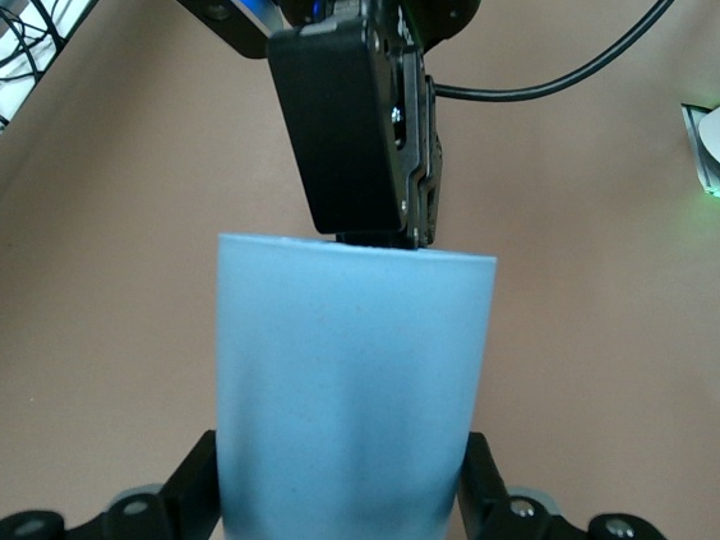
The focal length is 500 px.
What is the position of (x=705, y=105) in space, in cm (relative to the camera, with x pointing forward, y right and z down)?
(75.3, 54.5, -26.0)

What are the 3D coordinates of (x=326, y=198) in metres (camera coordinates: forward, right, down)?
(0.184, -0.012, -0.027)

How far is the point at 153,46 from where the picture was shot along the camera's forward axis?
68.2cm

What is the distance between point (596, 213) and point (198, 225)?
49.5 centimetres

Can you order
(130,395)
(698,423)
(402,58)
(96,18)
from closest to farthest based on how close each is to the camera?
(402,58)
(130,395)
(698,423)
(96,18)

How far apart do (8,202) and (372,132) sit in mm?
553

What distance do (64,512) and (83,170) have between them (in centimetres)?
36.5

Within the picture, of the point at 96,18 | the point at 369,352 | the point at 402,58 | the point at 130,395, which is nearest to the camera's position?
the point at 369,352

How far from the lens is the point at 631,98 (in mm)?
735

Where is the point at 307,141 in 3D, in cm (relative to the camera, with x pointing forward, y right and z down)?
(17.1, -1.8, -4.4)

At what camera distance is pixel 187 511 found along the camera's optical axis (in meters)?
0.12

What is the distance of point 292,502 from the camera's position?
0.12 metres

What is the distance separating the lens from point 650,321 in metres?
0.57

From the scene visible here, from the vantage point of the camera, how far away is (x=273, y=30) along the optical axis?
24.5 cm

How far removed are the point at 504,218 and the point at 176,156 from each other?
16.16 inches

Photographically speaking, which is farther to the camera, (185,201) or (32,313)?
(185,201)

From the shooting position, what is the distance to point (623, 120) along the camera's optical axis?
0.71 meters

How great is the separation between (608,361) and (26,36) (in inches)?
32.77

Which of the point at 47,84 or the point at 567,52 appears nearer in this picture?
the point at 47,84

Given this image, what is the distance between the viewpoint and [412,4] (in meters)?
0.20

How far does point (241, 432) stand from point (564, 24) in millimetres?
846

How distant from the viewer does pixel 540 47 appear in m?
0.72
